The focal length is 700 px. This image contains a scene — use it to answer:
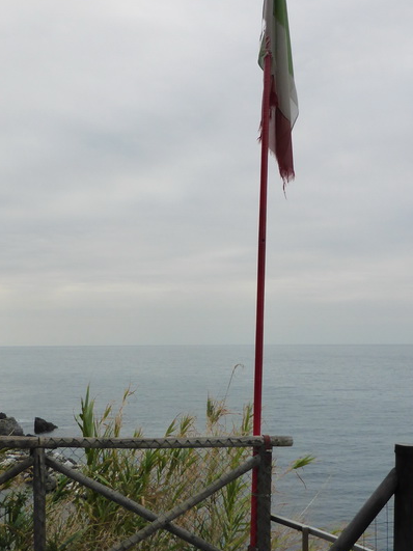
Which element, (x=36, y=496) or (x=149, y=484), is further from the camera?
(x=149, y=484)

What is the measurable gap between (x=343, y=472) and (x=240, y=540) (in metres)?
20.9

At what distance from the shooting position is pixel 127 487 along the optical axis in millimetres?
5251

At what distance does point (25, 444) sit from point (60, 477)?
105 centimetres

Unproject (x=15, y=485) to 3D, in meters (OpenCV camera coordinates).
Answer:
(-1.33, 1.46, 4.65)

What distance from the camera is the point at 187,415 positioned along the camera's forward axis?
6330 millimetres

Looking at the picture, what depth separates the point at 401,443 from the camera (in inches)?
150

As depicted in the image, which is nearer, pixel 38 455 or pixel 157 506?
pixel 38 455

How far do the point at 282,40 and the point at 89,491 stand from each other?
3692 mm

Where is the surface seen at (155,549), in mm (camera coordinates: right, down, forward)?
(-379, 2025, 4916)

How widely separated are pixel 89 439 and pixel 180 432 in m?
1.93

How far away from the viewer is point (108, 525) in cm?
497

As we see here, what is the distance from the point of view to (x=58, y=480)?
16.5ft

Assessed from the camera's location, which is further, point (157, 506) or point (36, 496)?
point (157, 506)

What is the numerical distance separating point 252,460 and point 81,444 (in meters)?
1.16

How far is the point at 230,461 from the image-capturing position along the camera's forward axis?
18.7 ft

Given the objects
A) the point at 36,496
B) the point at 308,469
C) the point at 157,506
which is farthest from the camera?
the point at 308,469

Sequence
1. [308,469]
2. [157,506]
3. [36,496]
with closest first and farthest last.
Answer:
1. [36,496]
2. [157,506]
3. [308,469]

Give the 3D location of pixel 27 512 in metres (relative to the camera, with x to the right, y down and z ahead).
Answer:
(-1.28, 1.69, 4.77)

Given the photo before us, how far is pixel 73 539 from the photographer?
466 cm

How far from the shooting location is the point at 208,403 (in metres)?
6.64

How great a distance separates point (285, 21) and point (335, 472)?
861 inches

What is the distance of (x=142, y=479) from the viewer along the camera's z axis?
528 cm
